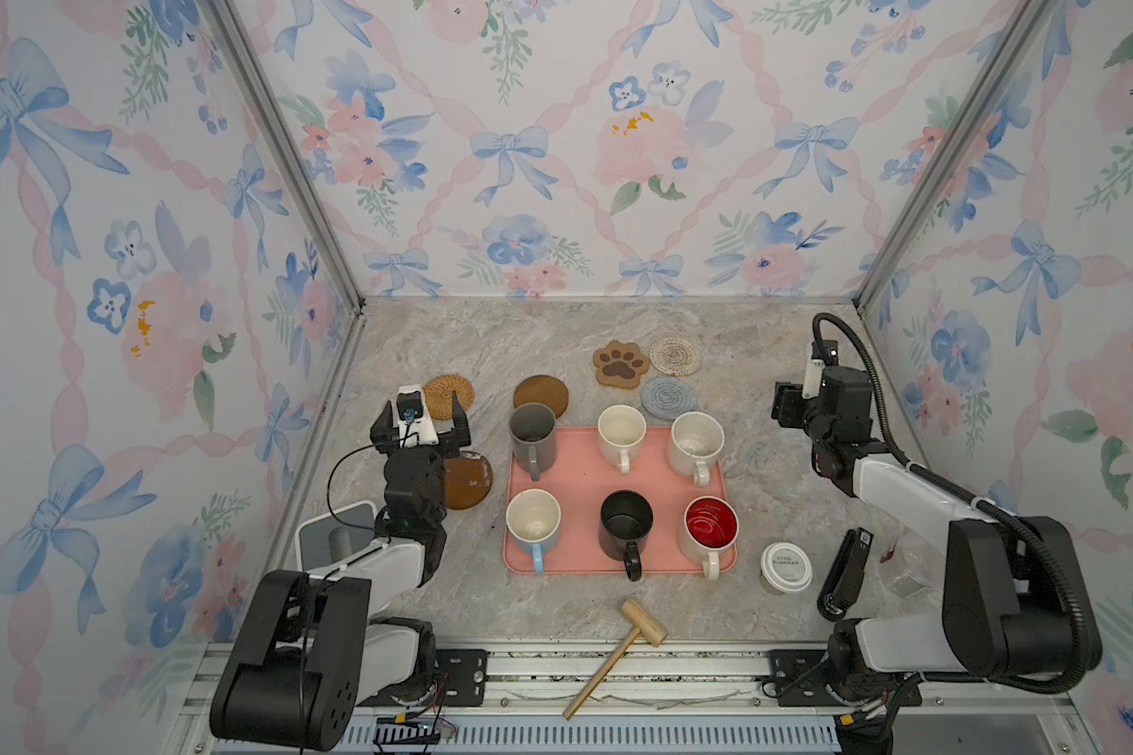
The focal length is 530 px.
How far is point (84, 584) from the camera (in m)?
0.577
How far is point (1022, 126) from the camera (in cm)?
82.7
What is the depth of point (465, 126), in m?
0.950
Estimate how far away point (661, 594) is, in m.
0.833
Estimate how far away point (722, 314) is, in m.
1.206
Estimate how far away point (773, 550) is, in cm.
79.7
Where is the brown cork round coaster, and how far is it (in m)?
(538, 389), 1.065 m
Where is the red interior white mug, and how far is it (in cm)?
(707, 529), 87.3 cm
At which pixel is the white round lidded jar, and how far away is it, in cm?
(787, 567), 79.2 cm
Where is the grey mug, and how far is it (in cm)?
(535, 424), 89.5 cm
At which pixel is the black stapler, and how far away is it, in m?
(842, 585), 0.796 m
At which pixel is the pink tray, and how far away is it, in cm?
(581, 475), 94.9 cm
